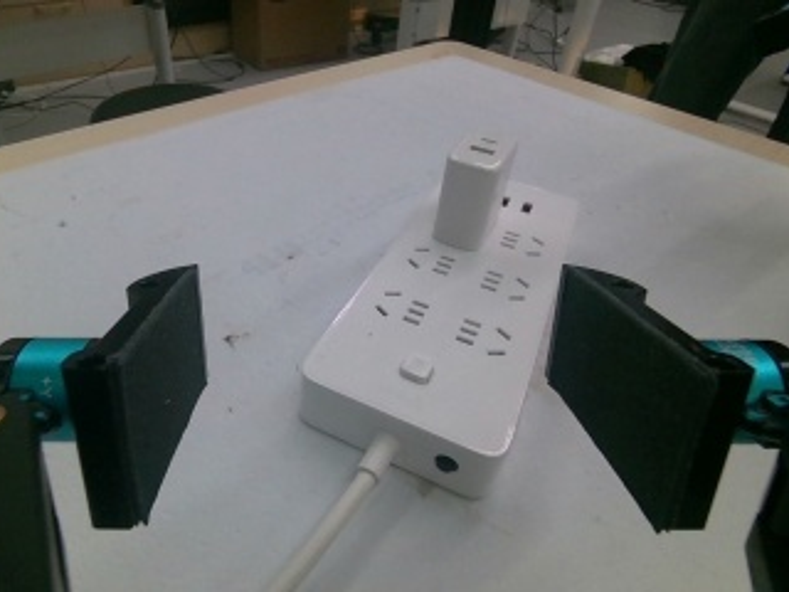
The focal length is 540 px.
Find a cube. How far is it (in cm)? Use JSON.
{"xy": [474, 191], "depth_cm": 26.9}
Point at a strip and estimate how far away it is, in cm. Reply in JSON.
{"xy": [449, 344], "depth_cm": 23.5}
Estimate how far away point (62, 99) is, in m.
2.09
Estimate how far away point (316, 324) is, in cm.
28.4
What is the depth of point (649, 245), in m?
0.36
